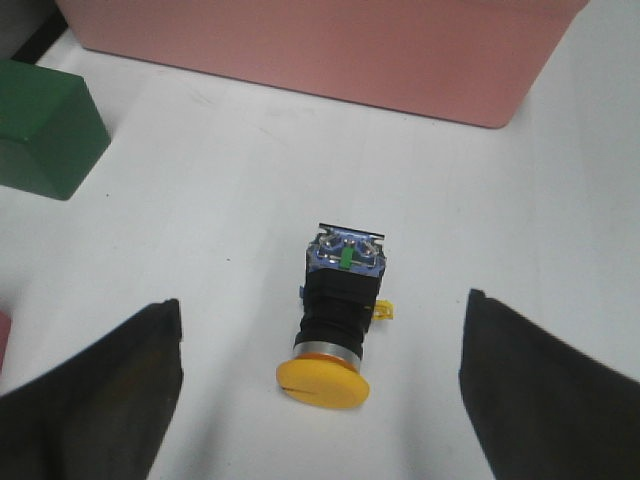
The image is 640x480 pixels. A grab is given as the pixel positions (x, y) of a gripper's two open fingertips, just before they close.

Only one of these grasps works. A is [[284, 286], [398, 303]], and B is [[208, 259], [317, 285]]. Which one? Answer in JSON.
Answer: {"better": "A", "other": "finger_hits_object"}

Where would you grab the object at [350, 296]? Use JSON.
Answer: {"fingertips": [[274, 307], [393, 332]]}

